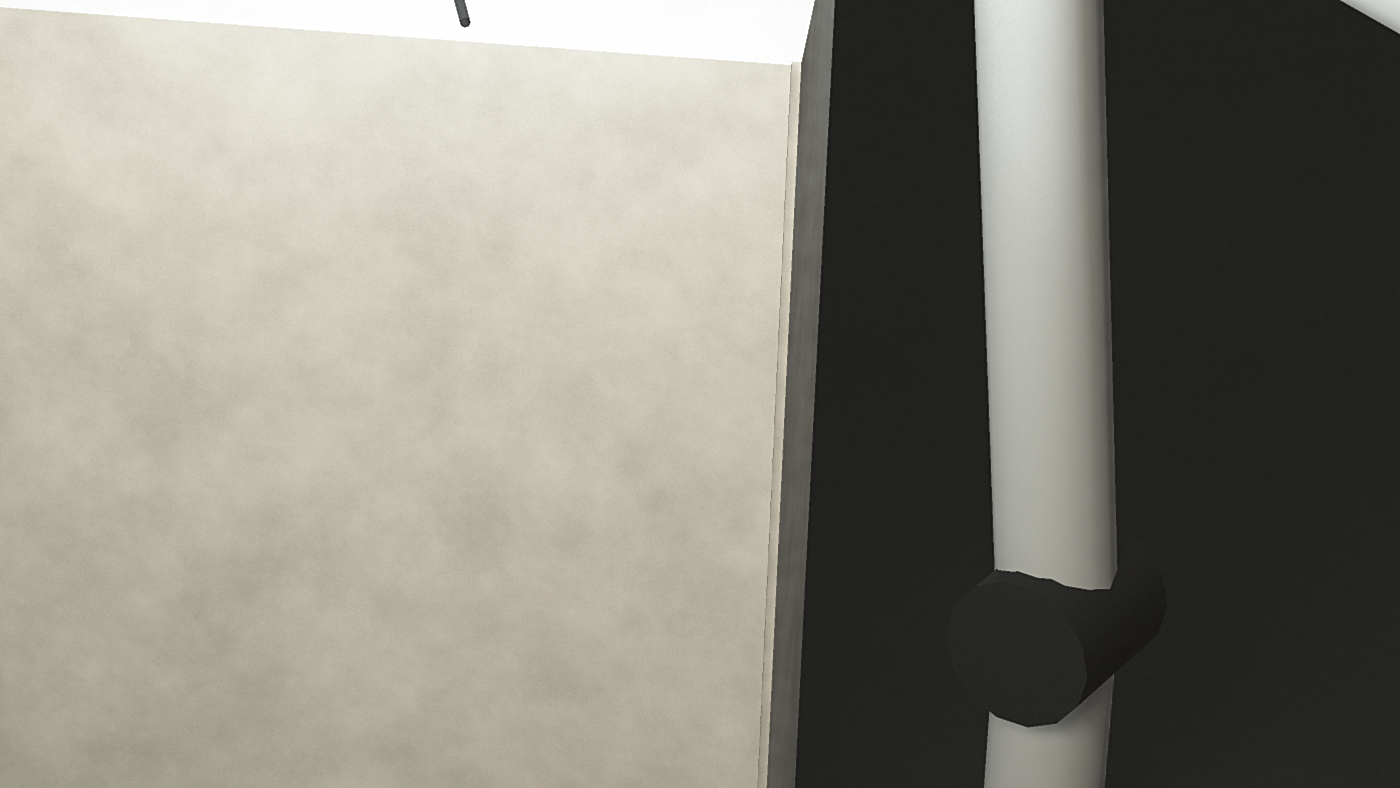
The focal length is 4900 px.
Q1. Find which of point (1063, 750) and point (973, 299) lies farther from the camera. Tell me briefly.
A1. Point (973, 299), I'd say.

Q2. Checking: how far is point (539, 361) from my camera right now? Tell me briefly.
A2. 8.4 ft from the camera.

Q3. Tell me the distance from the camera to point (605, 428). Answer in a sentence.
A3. I'd say 8.5 ft.

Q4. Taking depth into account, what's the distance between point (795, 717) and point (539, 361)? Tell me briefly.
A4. Just about 1.4 ft.

